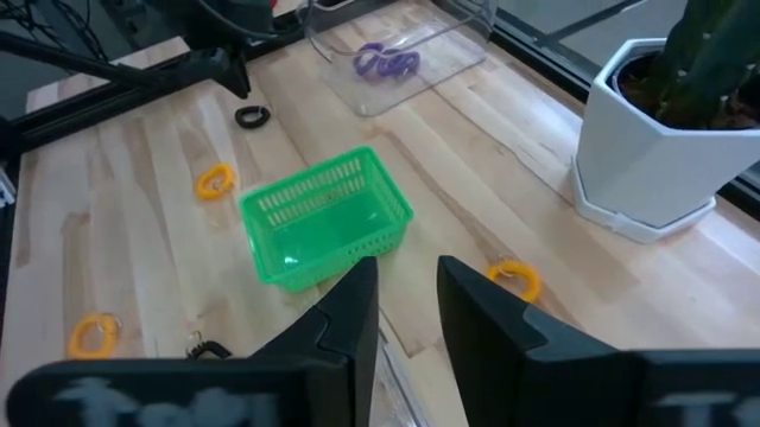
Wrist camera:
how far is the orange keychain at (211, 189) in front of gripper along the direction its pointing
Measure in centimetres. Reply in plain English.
The axial distance from the jaws to the orange keychain at (211, 189) is 37.4cm.
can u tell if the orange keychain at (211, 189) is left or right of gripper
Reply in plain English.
Compared with the jaws, the orange keychain at (211, 189) is off to the left.
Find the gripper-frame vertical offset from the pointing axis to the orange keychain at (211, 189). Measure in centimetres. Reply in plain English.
In the tool frame, the vertical correction needed to align with the orange keychain at (211, 189) is 9.2cm down.
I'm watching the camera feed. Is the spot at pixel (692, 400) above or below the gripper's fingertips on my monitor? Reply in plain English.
In the frame, the spot at pixel (692, 400) is below the gripper's fingertips.
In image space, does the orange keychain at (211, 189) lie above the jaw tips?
Yes.
